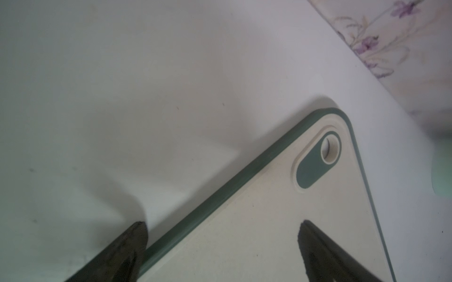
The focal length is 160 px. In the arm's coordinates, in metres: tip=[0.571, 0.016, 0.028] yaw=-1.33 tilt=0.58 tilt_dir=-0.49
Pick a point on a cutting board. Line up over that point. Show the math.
Cutting board: pixel (233, 241)
Going straight down, the gripper lands at: (213, 212)
Gap right in the image ≈ 0.016 m
Gap up in the image ≈ -0.024 m
Image right, in the arm's axes = (cos(yaw), sin(yaw)) = (cos(-1.33), sin(-1.33)) = (0.238, -0.971)
Image up, in the arm's axes = (-sin(yaw), cos(yaw)) = (0.971, 0.238)
Move = gap right × image right + gap up × image up = 0.016 × (0.238, -0.971) + (-0.024) × (0.971, 0.238) = (-0.019, -0.021) m
New position = tip + move = (0.571, 0.016) + (-0.019, -0.021) = (0.552, -0.005) m
Length of the move = √((-0.019)² + (-0.021)²) = 0.028 m
Lined up to begin with (within 0.02 m)? 0.028 ≥ 0.02, so no
